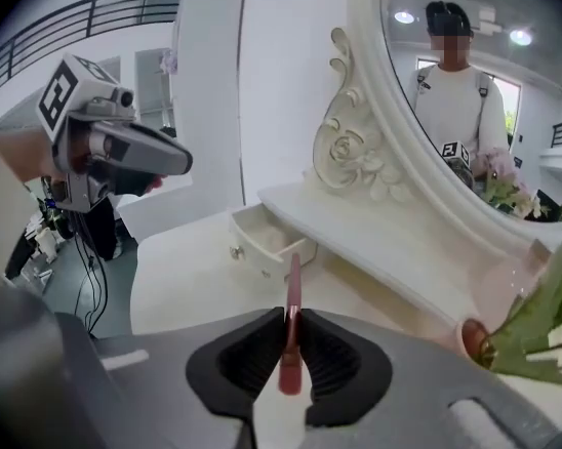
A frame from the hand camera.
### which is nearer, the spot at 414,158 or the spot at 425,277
The spot at 425,277.

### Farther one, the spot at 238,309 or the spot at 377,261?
The spot at 238,309.

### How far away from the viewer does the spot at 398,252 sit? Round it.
17 cm.

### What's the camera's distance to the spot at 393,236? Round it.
20 cm.

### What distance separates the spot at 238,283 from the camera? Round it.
25 cm.

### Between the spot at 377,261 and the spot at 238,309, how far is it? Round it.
20 cm.

